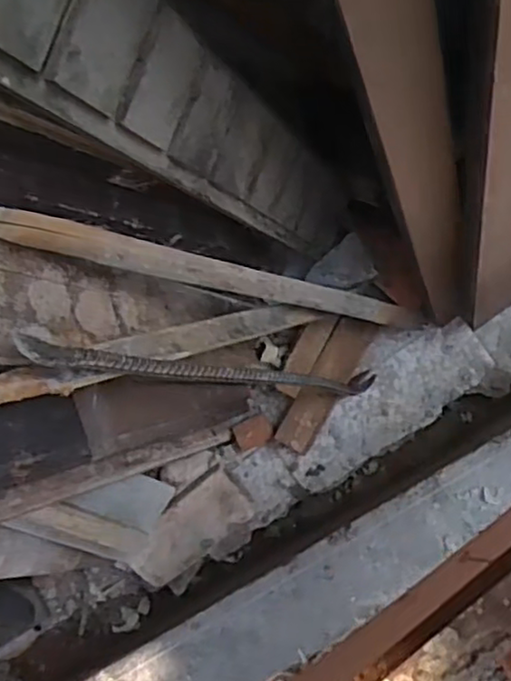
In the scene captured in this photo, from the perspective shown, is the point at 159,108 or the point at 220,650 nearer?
the point at 159,108

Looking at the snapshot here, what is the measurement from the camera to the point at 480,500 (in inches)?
39.67

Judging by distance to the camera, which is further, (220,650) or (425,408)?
(425,408)

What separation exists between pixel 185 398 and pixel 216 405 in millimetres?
149

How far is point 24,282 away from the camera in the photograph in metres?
0.69

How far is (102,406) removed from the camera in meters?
0.81

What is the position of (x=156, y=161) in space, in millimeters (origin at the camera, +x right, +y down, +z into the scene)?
(-97, -176, 681)

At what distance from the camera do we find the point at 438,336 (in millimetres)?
1234

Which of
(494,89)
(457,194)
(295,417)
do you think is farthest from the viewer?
(295,417)

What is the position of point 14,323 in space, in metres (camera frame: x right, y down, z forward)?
(-0.222, -0.016, 0.655)

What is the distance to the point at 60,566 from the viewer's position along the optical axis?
1.10m

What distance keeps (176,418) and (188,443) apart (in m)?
0.12

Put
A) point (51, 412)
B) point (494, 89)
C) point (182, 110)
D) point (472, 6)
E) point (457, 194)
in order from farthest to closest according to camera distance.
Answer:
1. point (457, 194)
2. point (51, 412)
3. point (182, 110)
4. point (494, 89)
5. point (472, 6)

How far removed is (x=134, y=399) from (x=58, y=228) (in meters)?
0.26

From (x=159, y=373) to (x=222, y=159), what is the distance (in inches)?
9.67

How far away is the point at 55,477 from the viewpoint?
783 millimetres

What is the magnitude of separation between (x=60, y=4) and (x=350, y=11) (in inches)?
8.25

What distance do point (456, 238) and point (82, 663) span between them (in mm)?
1078

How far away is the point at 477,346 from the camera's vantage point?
4.012 ft

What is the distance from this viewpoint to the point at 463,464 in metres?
1.02

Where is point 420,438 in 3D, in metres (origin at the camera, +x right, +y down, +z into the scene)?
(0.301, 0.177, 1.258)

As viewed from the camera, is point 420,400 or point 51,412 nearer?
point 51,412

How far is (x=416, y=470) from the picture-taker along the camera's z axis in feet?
4.23
